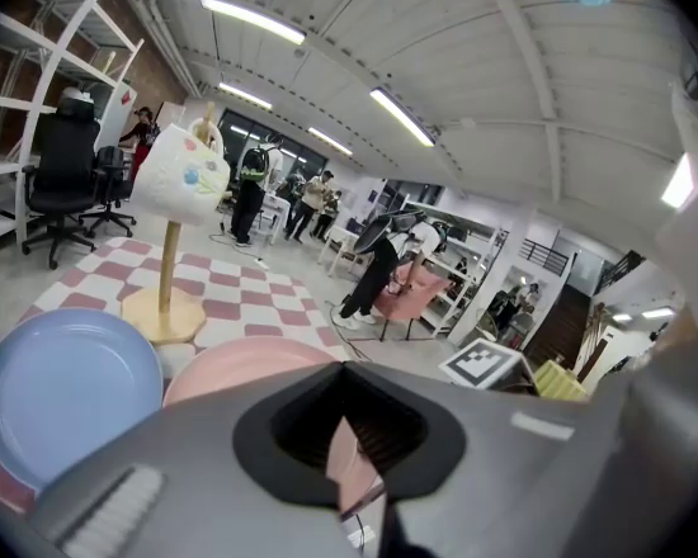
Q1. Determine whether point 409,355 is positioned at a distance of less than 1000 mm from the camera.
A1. No.

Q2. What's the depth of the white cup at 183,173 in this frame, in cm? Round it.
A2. Roughly 13 cm.

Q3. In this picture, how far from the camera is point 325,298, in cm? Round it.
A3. Approximately 219 cm.

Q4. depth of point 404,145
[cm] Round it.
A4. I'd estimate 325 cm.

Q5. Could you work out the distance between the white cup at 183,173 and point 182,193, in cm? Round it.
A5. About 2 cm apart.

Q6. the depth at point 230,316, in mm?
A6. I'd say 357 mm.

